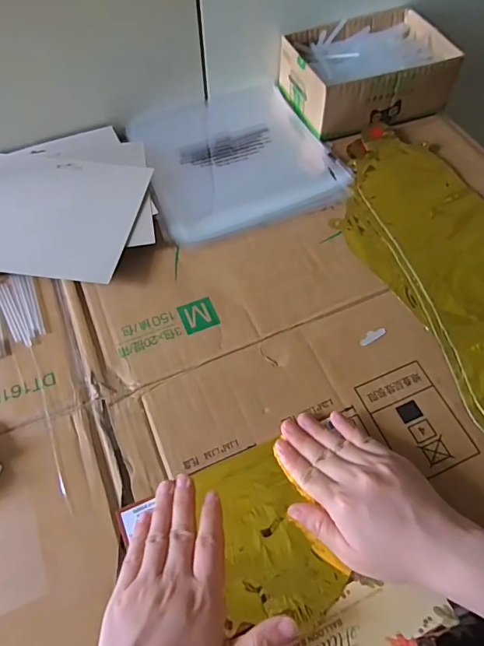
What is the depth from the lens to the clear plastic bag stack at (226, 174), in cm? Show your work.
Edges: (161, 221), (346, 166)
True size across the line of sight ~ 23.3 cm
Size in the image = sqrt((346 - 161)**2 + (221 - 166)**2) = 193 px
Focal length ~ 450 px
Distance from the camera = focal length * true size / size in the image = 450 * 23.3 / 193 = 54.3 cm
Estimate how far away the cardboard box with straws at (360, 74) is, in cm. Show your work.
Edges: (282, 93), (459, 50)
True size across the line of sight ~ 22.9 cm
Size in the image = sqrt((459 - 282)**2 + (93 - 50)**2) = 182 px
Distance from the camera = focal length * true size / size in the image = 450 * 22.9 / 182 = 56.6 cm
